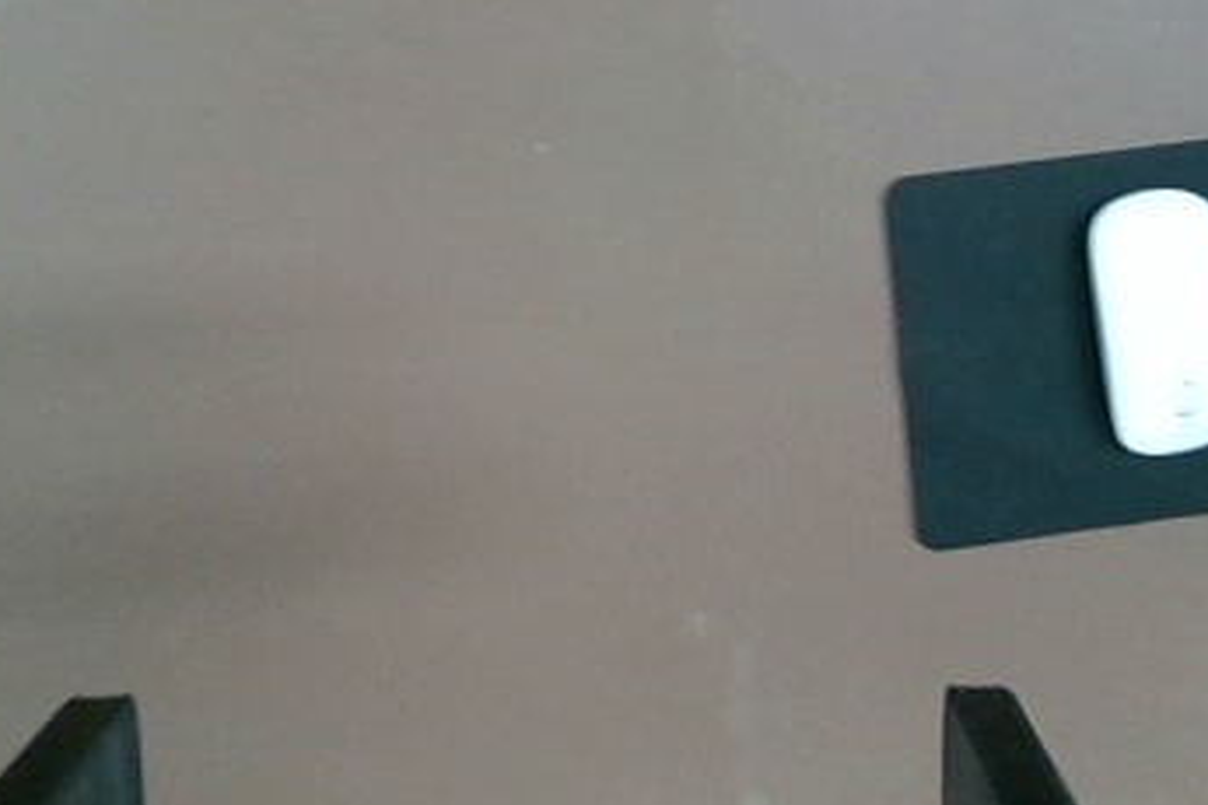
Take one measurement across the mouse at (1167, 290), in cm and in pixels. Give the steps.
Real span ≈ 11.1 cm
Opposite edges: (1154, 192), (1189, 448)
Span in pixels = sqrt((1189 - 1154)^2 + (448 - 192)^2) = 258 px
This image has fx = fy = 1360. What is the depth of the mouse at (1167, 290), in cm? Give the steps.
Distance from the camera = focal length * real span / span in pixels = 1360 * 11.1 / 258 = 58.5 cm
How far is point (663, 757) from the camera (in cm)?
59.2
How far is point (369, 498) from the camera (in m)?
0.568
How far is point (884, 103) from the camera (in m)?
0.559
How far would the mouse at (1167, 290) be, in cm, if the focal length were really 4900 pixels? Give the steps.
Distance from the camera = focal length * real span / span in pixels = 4900 * 11.1 / 258 = 210.8 cm
